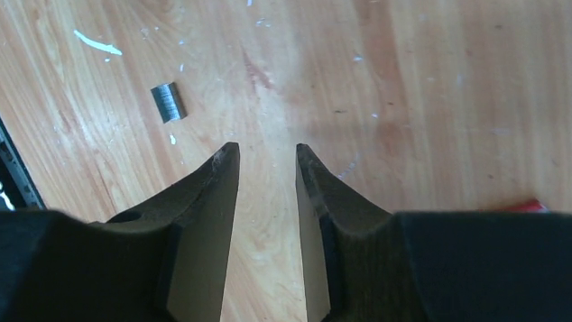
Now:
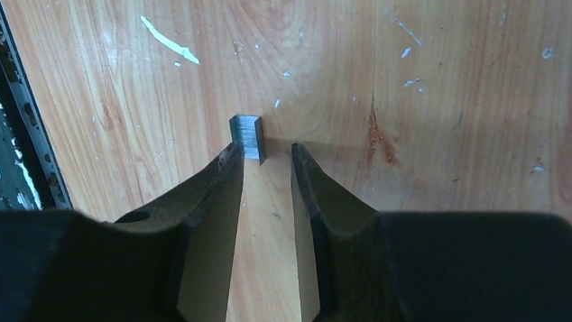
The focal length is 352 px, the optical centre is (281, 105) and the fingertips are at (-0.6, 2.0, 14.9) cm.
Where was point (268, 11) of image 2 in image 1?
[157, 0]
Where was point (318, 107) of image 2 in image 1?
[208, 61]
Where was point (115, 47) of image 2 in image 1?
[59, 61]
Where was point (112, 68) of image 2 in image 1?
[61, 78]
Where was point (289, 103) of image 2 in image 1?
[189, 64]
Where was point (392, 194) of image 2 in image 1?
[277, 113]
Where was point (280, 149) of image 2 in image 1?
[194, 103]
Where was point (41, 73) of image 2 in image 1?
[6, 100]
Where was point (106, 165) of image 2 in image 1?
[72, 167]
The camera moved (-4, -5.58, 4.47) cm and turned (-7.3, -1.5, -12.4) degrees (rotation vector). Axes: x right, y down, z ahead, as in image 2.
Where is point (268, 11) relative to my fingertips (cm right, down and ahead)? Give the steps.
Match in image 1: (157, 0)
Lens distortion: small
Corrected for the turn = (157, 0) rotated by (7.3, 1.5, 12.4) degrees = (192, -74)
Disparity in y = -74 - 11 = -85 px
Pixels from centre = -74 - 105 = -179 px
Depth = (focal length × move down - pixels from centre × move ahead) / disparity = (352 × (-5.58) - (-179) × 4.47) / (-85) = (-1964.16 - (-800.13)) / (-85) = -1164.03 / (-85) = 13.7 cm
Right of the camera = (x - centre x) × depth / focal length = (268 - 281) × 13.7 / 352 = -0.5 cm
Down from the camera = (y - centre y) × depth / focal length = (11 - 105) × 13.7 / 352 = -3.7 cm
Offset = (right, down, depth) - fingertips = (-0.5, -3.7, 13.7) - (-0.6, 2.0, 14.9) = (0.1, -5.7, -1.2) cm
Is that point where the fingertips would close? no
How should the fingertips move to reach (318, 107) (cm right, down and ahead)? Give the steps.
Match in image 1: (208, 61)
Lens distortion: small
Corrected for the turn = (208, 61) rotated by (7.3, 1.5, 12.4) degrees = (232, 1)
Disparity in y = 1 - 107 = -106 px
Pixels from centre = 1 - 105 = -104 px
Depth = (focal length × move down - pixels from centre × move ahead) / disparity = (352 × (-5.58) - (-104) × 4.47) / (-106) = (-1964.16 - (-464.88)) / (-106) = -1499.28 / (-106) = 14.1 cm
Right of the camera = (x - centre x) × depth / focal length = (318 - 281) × 14.1 / 352 = 1.5 cm
Down from the camera = (y - centre y) × depth / focal length = (107 - 105) × 14.1 / 352 = 0.1 cm
Offset = (right, down, depth) - fingertips = (1.5, 0.1, 14.1) - (-0.6, 2.0, 14.9) = (2.1, -1.9, -0.8) cm
Is that point where the fingertips would close? maybe
